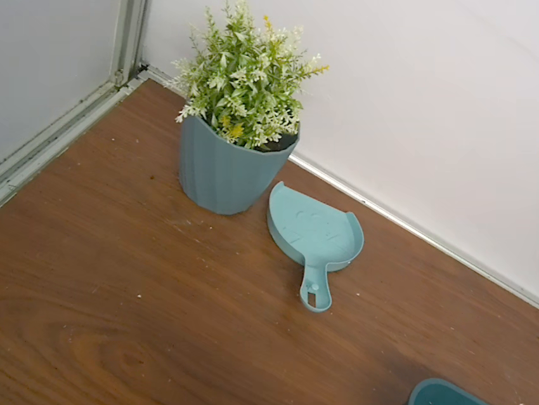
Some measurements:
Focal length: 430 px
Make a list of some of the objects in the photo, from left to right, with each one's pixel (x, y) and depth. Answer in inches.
teal plastic bin: [222, 177]; 19.3 in
light blue dustpan: [323, 239]; 22.6 in

